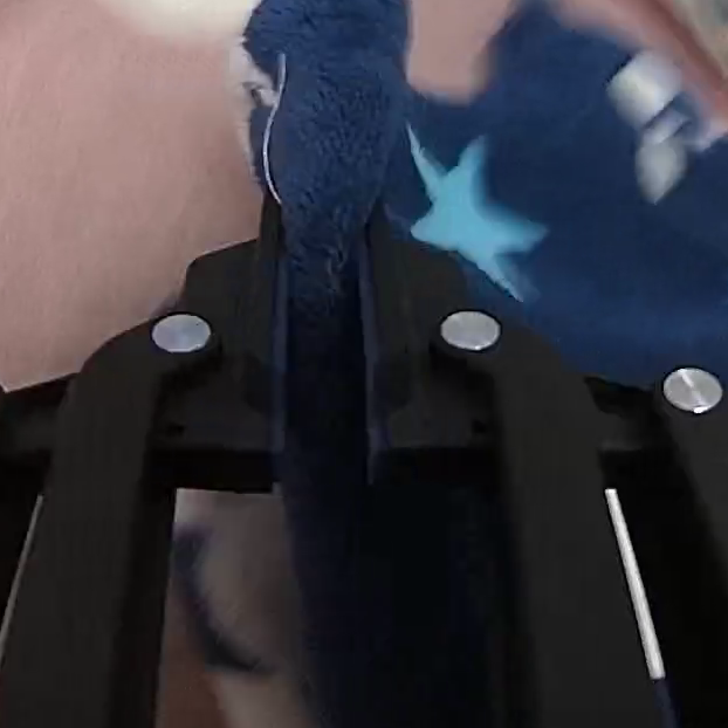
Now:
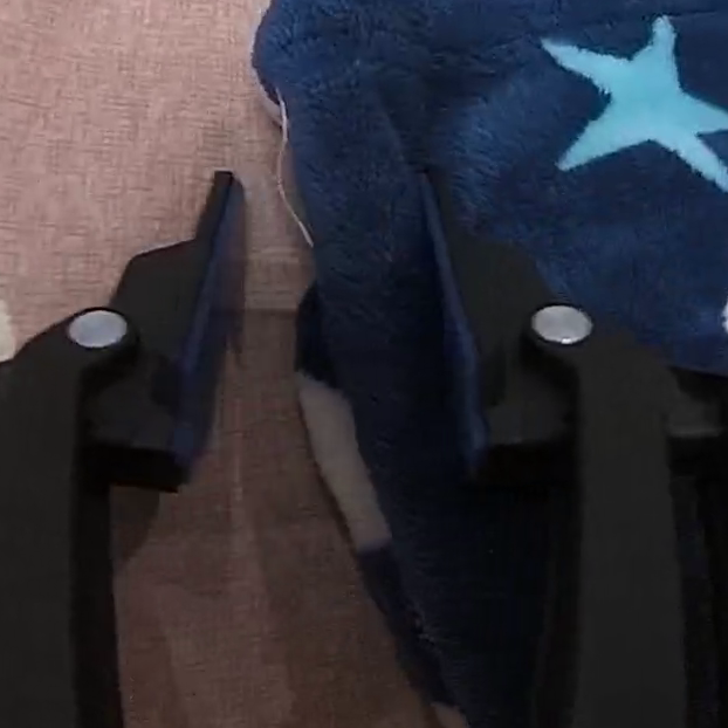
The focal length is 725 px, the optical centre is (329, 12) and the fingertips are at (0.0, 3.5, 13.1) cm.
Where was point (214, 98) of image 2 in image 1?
[57, 193]
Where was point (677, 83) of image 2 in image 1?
[487, 195]
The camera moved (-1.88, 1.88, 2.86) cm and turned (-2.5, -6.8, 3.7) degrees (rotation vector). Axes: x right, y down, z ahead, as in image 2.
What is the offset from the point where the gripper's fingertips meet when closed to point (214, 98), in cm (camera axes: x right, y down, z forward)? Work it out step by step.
Same point in image 1: (57, 193)
Lens distortion: too large to triangulate
Estimated depth ~ 13.9 cm
Right of the camera = (x - centre x) * depth / focal length = (214 - 329) * 13.9 / 725 = -2.2 cm
Down from the camera = (y - centre y) * depth / focal length = (98 - 12) * 13.9 / 725 = 1.6 cm
Offset = (right, down, depth) - fingertips = (-2.2, 1.6, 13.9) - (0.0, 3.5, 13.1) = (-2.2, -1.9, 0.8) cm
Is that point where the fingertips would close? maybe
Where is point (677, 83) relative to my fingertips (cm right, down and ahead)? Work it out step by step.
Same point in image 1: (487, 195)
Lens distortion: too large to triangulate
Estimated depth ~ 14.8 cm
Right of the camera ~ 7.8 cm
Down from the camera ~ 1.6 cm
Offset = (right, down, depth) - fingertips = (7.8, 1.6, 14.8) - (0.0, 3.5, 13.1) = (7.8, -1.9, 1.7) cm
Is that point where the fingertips would close? no
